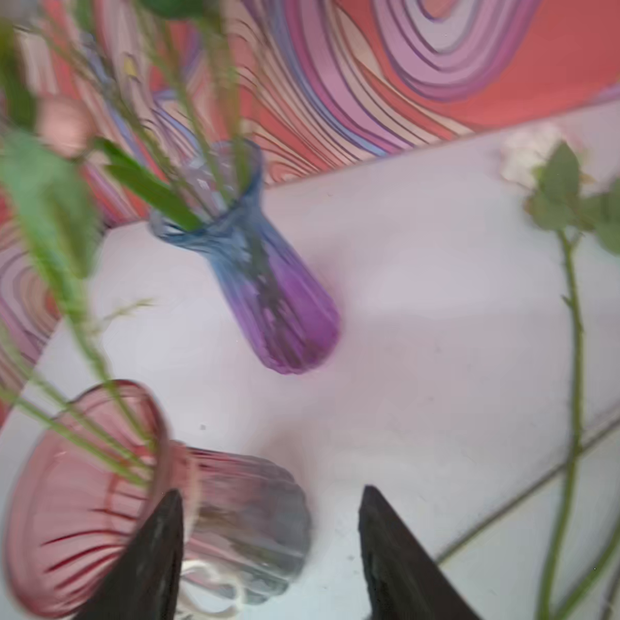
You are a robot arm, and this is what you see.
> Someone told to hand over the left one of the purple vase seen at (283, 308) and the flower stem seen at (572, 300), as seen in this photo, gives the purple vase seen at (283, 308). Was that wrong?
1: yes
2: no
2
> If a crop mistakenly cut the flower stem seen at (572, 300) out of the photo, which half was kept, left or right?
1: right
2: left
2
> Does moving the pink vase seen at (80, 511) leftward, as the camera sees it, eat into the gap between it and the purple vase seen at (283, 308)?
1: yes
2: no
2
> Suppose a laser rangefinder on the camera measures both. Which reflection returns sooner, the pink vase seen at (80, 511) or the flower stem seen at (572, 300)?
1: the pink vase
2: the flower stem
1
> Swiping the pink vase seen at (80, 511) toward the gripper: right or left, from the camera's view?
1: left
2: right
2
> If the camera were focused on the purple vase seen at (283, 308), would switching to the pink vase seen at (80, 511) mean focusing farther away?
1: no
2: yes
1
